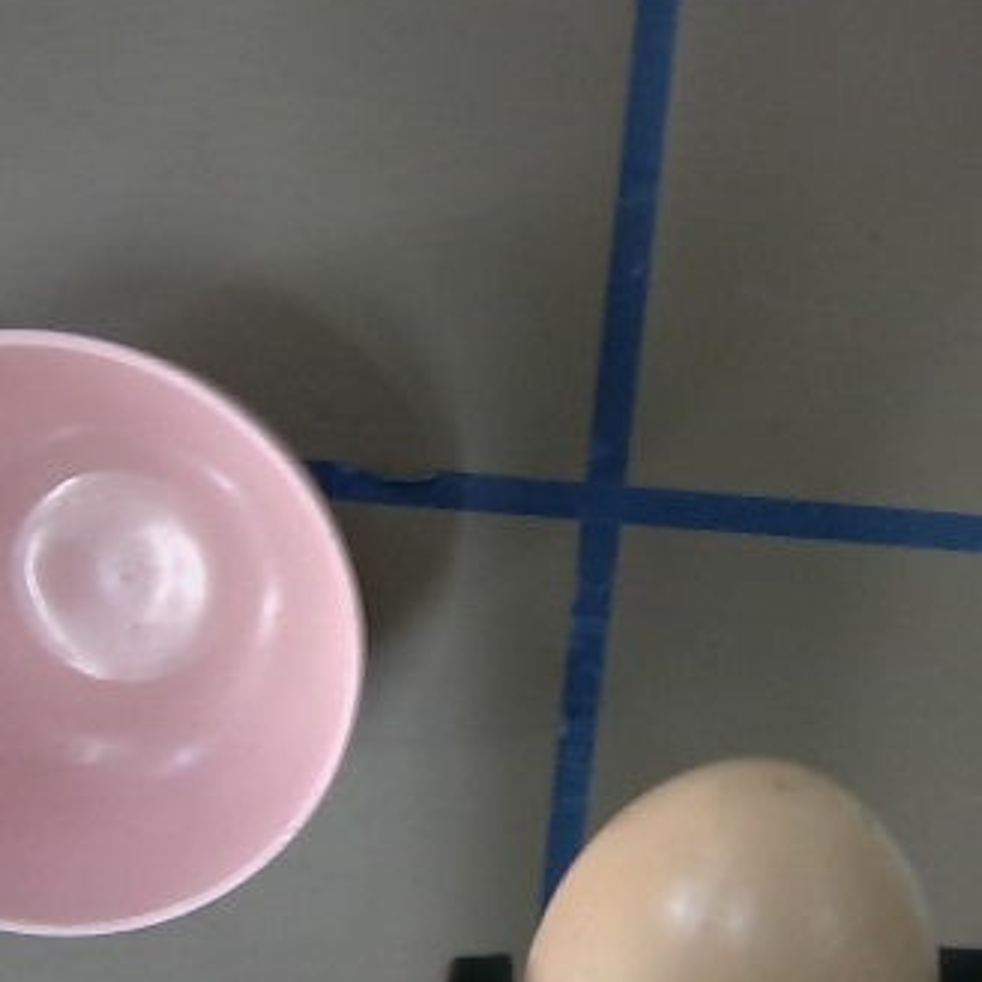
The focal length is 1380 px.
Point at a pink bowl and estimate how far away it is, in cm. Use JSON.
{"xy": [43, 624], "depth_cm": 33.8}
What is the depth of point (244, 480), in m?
0.33
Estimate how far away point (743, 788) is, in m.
0.15
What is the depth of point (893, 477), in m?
0.34
